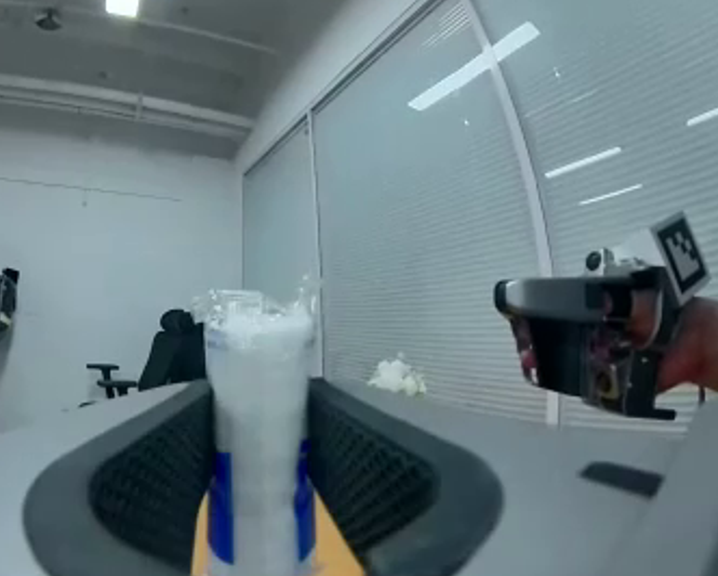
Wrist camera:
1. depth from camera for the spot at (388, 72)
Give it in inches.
Roughly 53.4 in
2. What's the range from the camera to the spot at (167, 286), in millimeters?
Roughly 2331 mm
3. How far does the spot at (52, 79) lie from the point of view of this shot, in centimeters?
Roughly 148.0 cm
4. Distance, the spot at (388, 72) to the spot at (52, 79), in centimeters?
Roughly 264.1 cm
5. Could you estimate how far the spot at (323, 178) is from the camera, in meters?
Roughly 1.743 m
